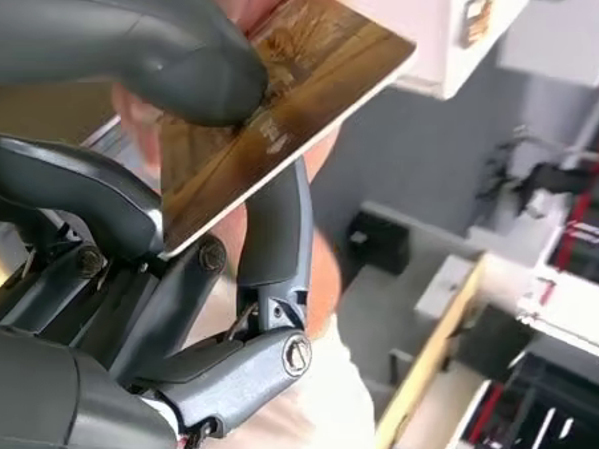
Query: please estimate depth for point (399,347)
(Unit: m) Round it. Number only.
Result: 2.77
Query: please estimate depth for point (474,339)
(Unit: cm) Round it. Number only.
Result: 292
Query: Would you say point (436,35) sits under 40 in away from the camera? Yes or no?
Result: yes
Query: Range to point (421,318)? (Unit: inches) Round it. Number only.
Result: 111
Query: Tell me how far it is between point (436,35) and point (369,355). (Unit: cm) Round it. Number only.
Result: 228
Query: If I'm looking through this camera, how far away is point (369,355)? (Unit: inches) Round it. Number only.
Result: 110
